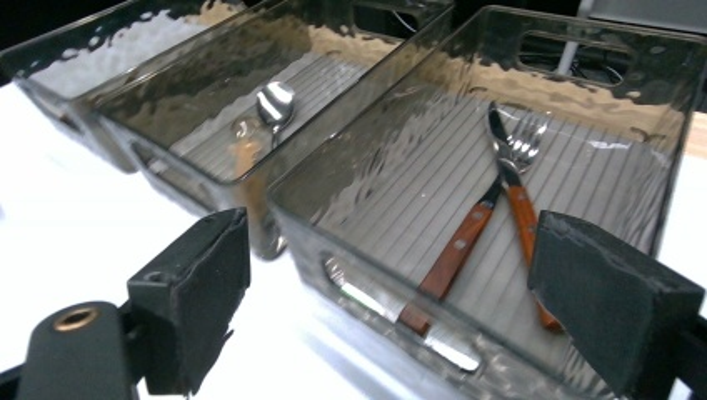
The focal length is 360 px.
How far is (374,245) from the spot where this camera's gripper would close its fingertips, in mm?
130

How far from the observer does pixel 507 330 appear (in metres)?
0.197

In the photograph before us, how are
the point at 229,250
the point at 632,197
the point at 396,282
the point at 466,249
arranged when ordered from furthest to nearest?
the point at 632,197
the point at 466,249
the point at 396,282
the point at 229,250

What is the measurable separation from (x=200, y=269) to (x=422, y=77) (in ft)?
0.752

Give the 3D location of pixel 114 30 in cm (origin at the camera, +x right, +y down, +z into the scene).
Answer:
(-26.3, -18.7, 39.6)

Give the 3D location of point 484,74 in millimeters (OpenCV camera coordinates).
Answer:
(121, -116, 333)

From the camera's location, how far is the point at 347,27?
1.296ft

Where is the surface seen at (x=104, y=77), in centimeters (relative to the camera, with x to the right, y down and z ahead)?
(-28.1, -13.8, 40.6)

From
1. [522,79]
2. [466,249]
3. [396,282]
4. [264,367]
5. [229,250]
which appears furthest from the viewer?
[522,79]

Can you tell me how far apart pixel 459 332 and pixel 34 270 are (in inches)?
11.58

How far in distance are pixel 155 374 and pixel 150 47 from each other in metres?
0.475

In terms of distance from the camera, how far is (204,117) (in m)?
0.337

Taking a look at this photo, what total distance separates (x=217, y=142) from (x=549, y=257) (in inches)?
12.12

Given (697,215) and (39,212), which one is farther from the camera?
(39,212)

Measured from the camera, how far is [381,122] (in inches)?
9.32

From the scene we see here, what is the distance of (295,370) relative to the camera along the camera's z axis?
0.193m

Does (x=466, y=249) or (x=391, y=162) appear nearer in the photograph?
(x=466, y=249)

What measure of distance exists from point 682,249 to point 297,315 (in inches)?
9.26

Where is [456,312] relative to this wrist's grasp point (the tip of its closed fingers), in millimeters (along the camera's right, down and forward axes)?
(28, 34, 18)

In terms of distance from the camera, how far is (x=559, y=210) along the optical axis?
9.70 inches

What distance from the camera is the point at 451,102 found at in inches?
12.72

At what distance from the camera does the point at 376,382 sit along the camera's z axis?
0.185m

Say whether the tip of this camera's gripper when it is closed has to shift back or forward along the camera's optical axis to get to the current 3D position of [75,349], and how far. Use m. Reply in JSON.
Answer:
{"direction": "back", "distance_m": 0.061}

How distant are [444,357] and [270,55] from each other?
32.7cm

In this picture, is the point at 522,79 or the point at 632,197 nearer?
the point at 632,197

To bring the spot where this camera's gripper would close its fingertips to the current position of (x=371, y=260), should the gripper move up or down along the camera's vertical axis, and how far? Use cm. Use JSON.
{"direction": "down", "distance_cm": 1.8}

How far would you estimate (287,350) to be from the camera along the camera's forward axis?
200 millimetres
